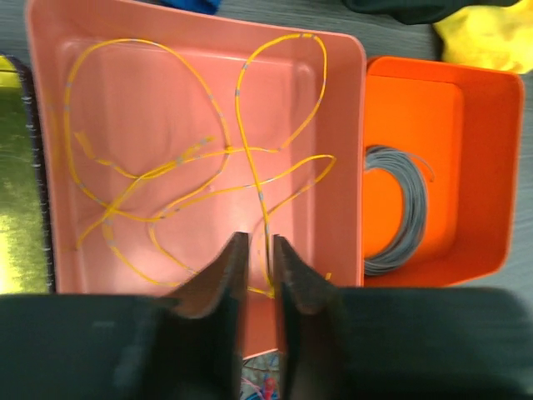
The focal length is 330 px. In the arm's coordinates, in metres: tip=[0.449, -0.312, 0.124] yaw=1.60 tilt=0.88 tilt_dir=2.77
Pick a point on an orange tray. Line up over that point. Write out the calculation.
Orange tray: at (139, 106)
Spot straight below the gripper: (202, 216)
Error right in the image: about -0.042 m
Error up in the image: about 0.074 m
Image right, in the arm's axes = (cos(yaw), sin(yaw)) = (cos(1.60), sin(1.60)) = (-0.029, 1.000)
Image up, in the arm's axes = (-sin(yaw), cos(yaw)) = (-1.000, -0.029)
Move = error right * image right + error up * image up = -0.042 * (-0.029, 1.000) + 0.074 * (-1.000, -0.029) = (-0.073, -0.044) m
Goal = tip + move = (0.449, -0.312) + (-0.073, -0.044) = (0.376, -0.356) m
Distance to move = sqrt((-0.073)^2 + (-0.044)^2) = 0.085 m
Lined up before the move (within 0.02 m)? 0.085 >= 0.02, so no
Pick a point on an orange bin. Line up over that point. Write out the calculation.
Orange bin: at (454, 116)
Spot straight below the gripper: (202, 216)
Error right in the image: about 0.261 m
Error up in the image: about 0.090 m
Image right, in the arm's axes = (cos(yaw), sin(yaw)) = (cos(1.60), sin(1.60)) = (-0.029, 1.000)
Image up, in the arm's axes = (-sin(yaw), cos(yaw)) = (-1.000, -0.029)
Move = error right * image right + error up * image up = 0.261 * (-0.029, 1.000) + 0.090 * (-1.000, -0.029) = (-0.098, 0.258) m
Goal = tip + move = (0.449, -0.312) + (-0.098, 0.258) = (0.351, -0.054) m
Distance to move = sqrt((-0.098)^2 + 0.258^2) = 0.276 m
Lined up before the move (within 0.02 m)? 0.276 >= 0.02, so no
